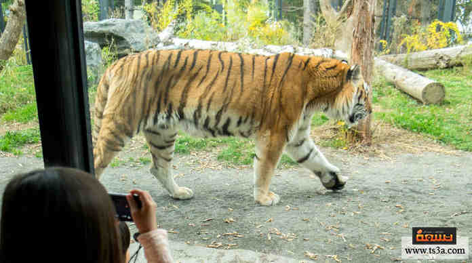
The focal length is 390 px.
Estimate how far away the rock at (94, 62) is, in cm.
231.4
